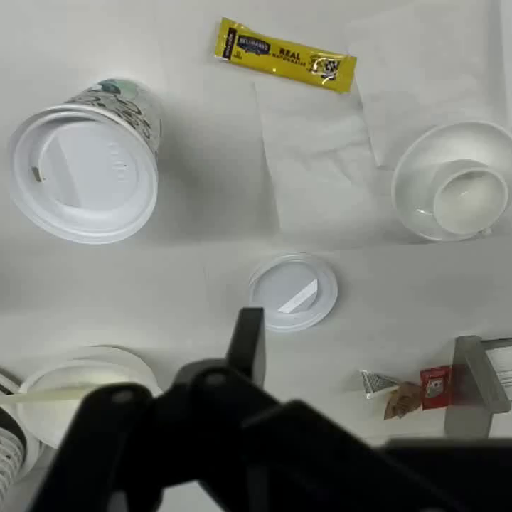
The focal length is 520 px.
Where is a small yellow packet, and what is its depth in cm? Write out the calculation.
Location: (259, 52)
Edges: (218, 37), (352, 78)
Apparent size = √((352 − 218)² + (78 − 37)²) = 140 px
Actual size ≈ 10.9 cm
Depth = focal length × actual size / apparent size = 520 × 10.9 / 140 = 40.5 cm
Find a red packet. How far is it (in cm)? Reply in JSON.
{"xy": [436, 377], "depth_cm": 63.4}
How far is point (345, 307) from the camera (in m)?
0.562
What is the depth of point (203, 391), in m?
0.112
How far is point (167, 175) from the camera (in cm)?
45.8
